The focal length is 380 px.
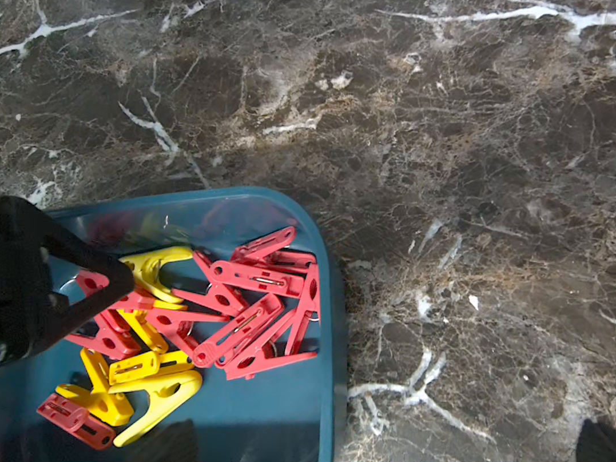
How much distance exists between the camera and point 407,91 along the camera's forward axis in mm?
267

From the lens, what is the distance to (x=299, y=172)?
28.3 centimetres

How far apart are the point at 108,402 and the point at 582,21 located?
1.286ft

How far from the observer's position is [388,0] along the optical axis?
0.290 m

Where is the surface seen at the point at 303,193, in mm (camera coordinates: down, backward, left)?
(-25, -278, 0)

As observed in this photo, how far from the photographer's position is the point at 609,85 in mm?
214

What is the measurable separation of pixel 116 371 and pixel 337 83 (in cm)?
23.4

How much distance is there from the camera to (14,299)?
0.613 feet

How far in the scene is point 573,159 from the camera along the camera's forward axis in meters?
0.213

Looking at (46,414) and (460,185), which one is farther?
(46,414)

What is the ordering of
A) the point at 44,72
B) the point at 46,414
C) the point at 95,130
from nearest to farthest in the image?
the point at 46,414, the point at 95,130, the point at 44,72

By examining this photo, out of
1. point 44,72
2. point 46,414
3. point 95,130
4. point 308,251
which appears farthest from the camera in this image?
point 44,72

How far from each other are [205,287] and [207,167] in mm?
87

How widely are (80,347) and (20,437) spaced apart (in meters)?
0.060

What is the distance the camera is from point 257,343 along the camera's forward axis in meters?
0.249

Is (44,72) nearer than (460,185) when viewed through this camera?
No

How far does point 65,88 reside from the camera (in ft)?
1.277

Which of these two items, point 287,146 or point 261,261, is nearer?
point 261,261

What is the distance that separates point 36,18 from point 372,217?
15.44 inches

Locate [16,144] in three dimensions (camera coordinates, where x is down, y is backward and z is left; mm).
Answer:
(-72, -392, 246)

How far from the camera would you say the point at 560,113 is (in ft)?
0.729

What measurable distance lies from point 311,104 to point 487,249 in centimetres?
16.2

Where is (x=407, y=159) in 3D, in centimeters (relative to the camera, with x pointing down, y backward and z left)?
(-4.6, -25.5, -6.9)
